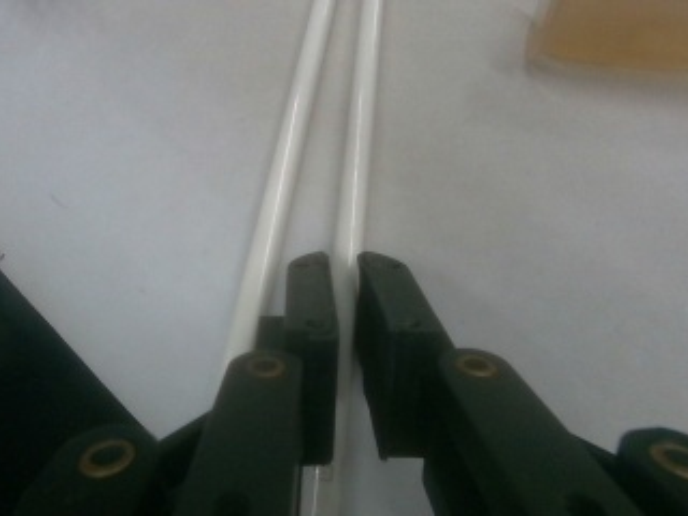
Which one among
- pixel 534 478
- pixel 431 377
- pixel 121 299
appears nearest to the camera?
pixel 534 478

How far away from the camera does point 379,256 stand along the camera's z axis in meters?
0.11

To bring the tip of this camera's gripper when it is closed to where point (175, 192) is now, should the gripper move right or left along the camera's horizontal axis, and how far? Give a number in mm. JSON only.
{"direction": "left", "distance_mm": 42}

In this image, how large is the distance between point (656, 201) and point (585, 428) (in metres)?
0.06

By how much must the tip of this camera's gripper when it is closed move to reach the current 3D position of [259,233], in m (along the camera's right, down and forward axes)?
(-0.020, -0.013, 0.004)

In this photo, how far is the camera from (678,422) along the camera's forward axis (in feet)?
0.37

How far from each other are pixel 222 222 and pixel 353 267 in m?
0.04

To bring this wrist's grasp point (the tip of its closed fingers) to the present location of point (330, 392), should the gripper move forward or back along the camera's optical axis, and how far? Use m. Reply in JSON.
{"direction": "back", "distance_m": 0.038}

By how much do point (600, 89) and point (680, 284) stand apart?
5.4 centimetres

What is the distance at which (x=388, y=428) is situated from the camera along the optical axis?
7.6 cm

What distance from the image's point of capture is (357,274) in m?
0.10

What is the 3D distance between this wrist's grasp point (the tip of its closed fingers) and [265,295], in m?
0.02

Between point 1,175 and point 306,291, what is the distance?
9.6 cm

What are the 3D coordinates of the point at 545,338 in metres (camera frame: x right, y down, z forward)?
(0.047, 0.019, 0.114)

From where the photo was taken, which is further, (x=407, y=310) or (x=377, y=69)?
(x=377, y=69)

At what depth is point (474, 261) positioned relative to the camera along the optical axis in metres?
0.12

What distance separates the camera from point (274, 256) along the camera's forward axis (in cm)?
11.6

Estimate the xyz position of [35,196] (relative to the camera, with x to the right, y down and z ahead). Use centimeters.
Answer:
(-8.2, -1.6, 11.6)

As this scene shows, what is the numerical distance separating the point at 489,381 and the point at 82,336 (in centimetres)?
9.4

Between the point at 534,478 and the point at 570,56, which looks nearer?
the point at 534,478

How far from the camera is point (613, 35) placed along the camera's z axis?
118 millimetres

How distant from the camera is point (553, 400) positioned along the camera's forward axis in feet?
0.36

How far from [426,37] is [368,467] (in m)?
0.11

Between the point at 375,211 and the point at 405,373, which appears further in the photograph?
the point at 375,211

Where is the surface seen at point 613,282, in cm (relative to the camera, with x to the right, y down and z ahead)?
(6.4, 0.6, 11.8)

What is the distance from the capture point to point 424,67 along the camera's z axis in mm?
129

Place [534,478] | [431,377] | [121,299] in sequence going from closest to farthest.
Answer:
[534,478], [431,377], [121,299]
